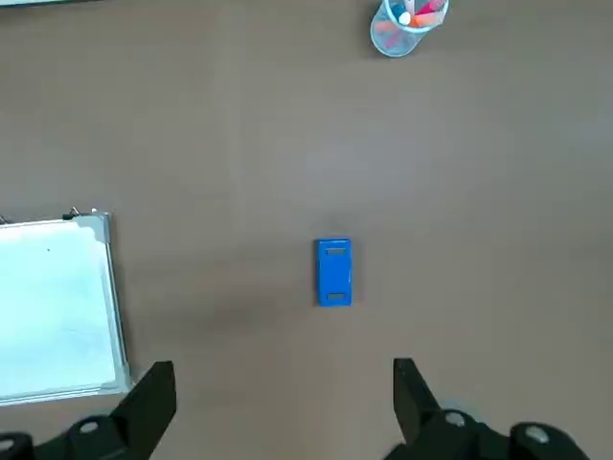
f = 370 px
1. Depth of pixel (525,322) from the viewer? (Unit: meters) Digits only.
0.648
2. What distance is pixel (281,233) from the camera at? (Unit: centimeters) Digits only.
61.4
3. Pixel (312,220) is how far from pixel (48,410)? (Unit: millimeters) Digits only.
547
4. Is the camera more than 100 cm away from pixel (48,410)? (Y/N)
N
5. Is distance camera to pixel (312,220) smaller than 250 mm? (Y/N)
N
